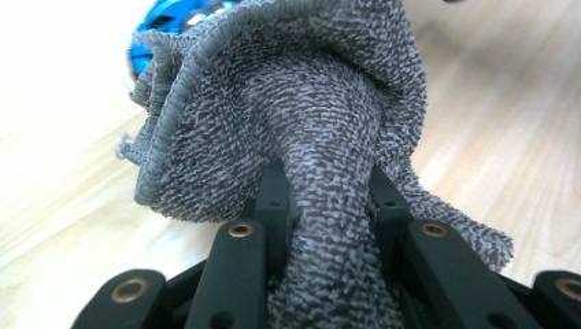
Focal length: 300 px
Prompt: Work out whether pixel (x=71, y=311) or pixel (x=351, y=152) is the more distant one.
(1) pixel (x=71, y=311)
(2) pixel (x=351, y=152)
Response: (1) pixel (x=71, y=311)

Prompt: I'm wondering how far pixel (x=404, y=69) is from pixel (x=406, y=32). Give it in centimeters.
Response: 1.0cm

Prompt: Could you estimate how far pixel (x=159, y=176) is from the camera?
(1) 4.9cm
(2) 7.7cm
(3) 3.1cm
Response: (2) 7.7cm

Prompt: Which is at less depth: pixel (x=125, y=102) or pixel (x=406, y=32)?
(1) pixel (x=125, y=102)
(2) pixel (x=406, y=32)
Response: (2) pixel (x=406, y=32)

Prompt: How far do you reckon pixel (x=71, y=311) is from pixel (x=52, y=102)?
(1) 1.6cm
(2) 3.1cm
(3) 11.7cm
(4) 6.0cm
Response: (3) 11.7cm

Prompt: how far between pixel (x=159, y=176) and pixel (x=125, y=102)
(1) 12.4cm
(2) 3.8cm
(3) 5.6cm
(4) 8.3cm
Response: (1) 12.4cm

